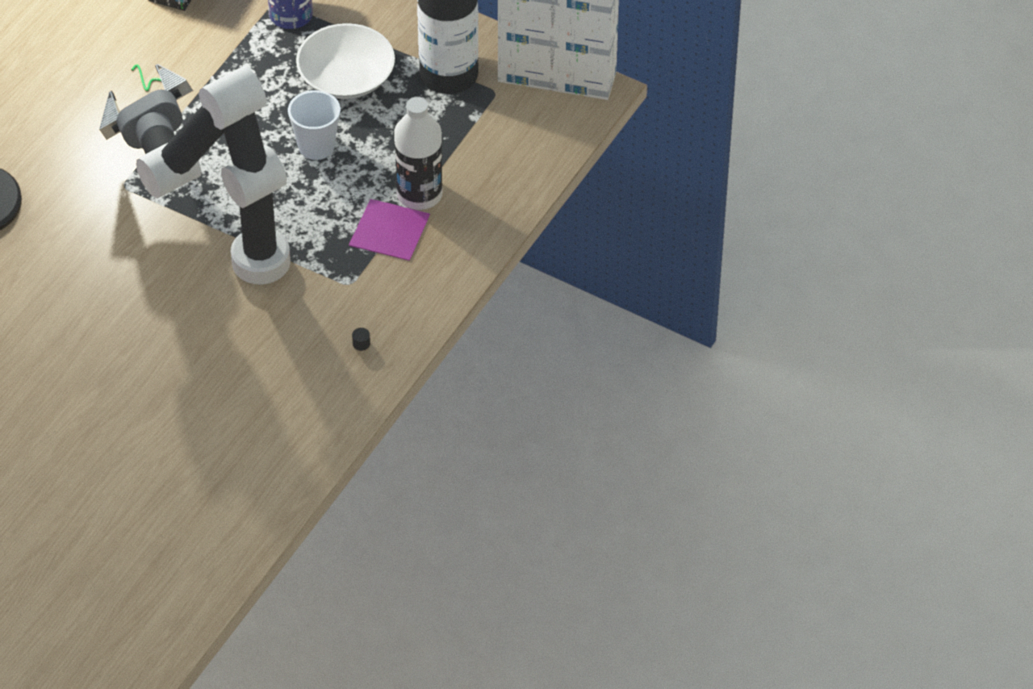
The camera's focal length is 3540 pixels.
What is the depth value of the cap at (361, 339)? Round it.
4.9 meters

Nearer to camera: the cup at (315, 123), or point (508, 289)?
the cup at (315, 123)

the depth at the tile at (389, 229)? Round it.
5.1 meters

Point (70, 414) or point (554, 608), which one's closer?
point (70, 414)

In the actual world, the cup at (315, 123) is how far from the tile at (389, 229)? Round it.
0.2 meters

I'd like the distance from the camera to the bottle at (418, 157). Round it.
5.0 meters

Give me the depth of point (375, 206). Round it.
5.1 meters

Tell me the distance from the camera to point (107, 304). Round it.
5.0 meters

